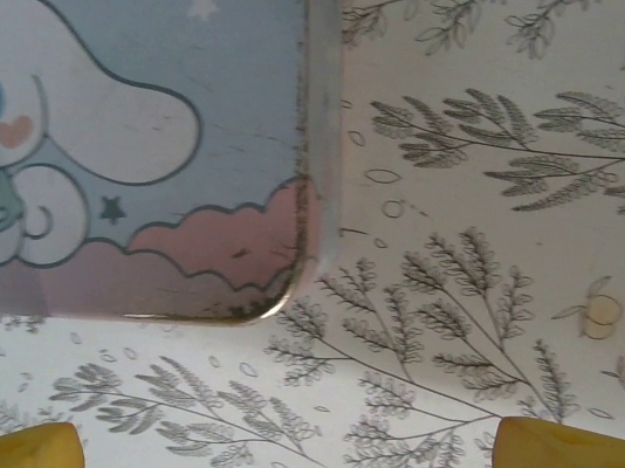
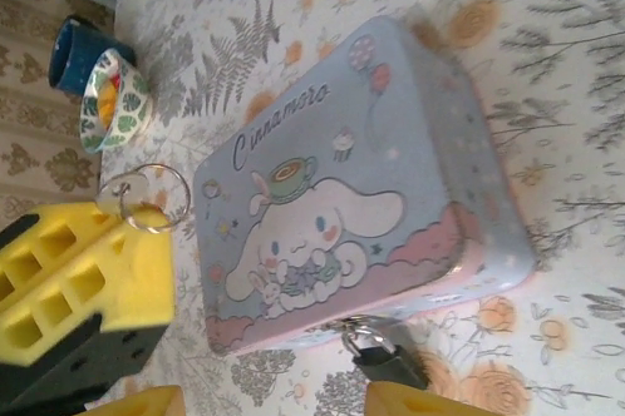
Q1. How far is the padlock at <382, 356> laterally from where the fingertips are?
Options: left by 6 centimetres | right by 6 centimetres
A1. right by 6 centimetres

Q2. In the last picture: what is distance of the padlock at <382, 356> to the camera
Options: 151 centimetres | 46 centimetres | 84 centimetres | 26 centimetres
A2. 26 centimetres

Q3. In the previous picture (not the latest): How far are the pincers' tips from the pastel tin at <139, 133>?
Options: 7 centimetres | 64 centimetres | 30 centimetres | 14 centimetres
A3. 7 centimetres

